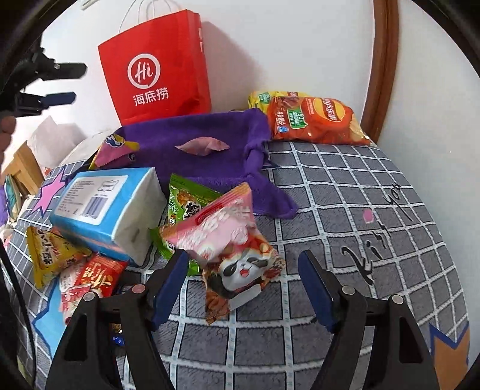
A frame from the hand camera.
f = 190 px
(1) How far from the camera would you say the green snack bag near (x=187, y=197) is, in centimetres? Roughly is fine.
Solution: 15
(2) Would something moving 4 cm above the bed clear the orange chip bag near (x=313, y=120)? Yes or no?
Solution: No
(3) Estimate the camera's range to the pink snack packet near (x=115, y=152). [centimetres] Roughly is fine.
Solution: 23
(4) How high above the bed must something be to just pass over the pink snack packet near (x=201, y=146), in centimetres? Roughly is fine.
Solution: 3
